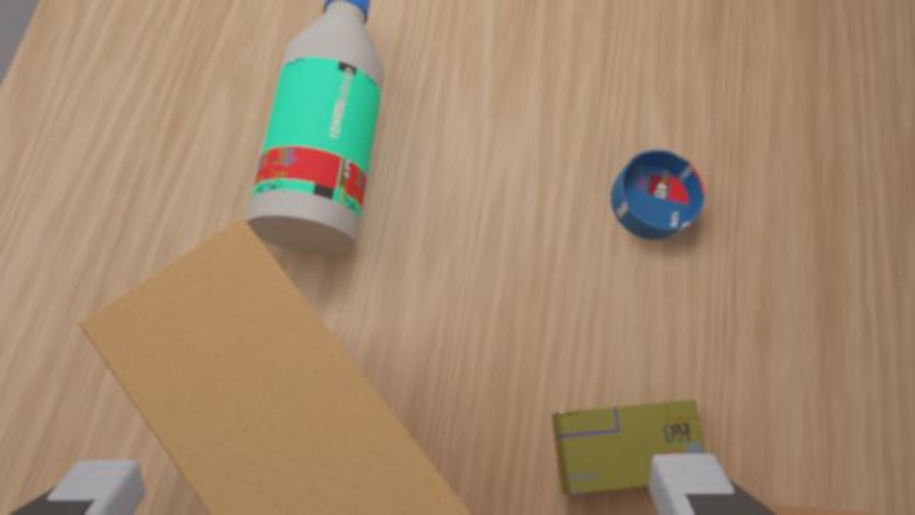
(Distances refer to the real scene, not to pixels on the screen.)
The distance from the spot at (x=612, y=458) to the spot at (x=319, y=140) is 0.252m.
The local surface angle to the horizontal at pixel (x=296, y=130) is 16°.
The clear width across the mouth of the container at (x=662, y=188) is 0.055m.
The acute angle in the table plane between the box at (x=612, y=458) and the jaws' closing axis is 5°.
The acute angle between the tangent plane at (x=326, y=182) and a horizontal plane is 25°.
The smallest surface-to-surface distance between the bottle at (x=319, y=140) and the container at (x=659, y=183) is 0.165m.
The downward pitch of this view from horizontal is 71°.
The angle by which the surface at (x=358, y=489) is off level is 0°.
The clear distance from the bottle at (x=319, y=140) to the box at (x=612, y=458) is 0.158m.
